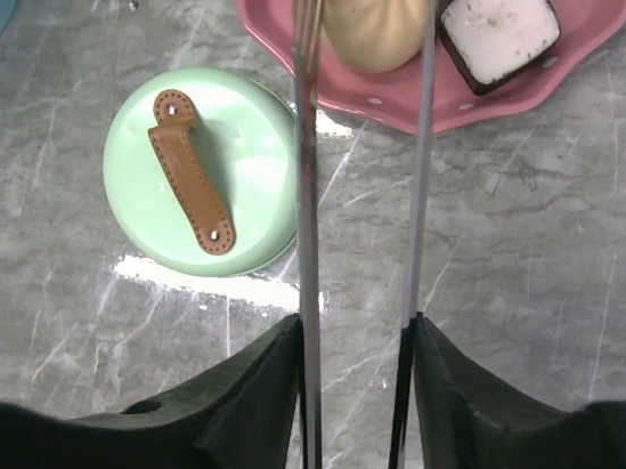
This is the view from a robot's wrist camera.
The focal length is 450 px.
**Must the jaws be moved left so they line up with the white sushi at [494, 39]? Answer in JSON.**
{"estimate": false}

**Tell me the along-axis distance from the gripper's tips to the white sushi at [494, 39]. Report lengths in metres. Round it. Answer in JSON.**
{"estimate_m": 0.12}

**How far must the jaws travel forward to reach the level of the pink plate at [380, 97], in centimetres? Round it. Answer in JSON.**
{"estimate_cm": 13}

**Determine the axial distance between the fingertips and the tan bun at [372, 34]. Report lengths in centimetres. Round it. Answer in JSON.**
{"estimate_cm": 12}

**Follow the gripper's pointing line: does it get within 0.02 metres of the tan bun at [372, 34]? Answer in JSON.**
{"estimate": false}

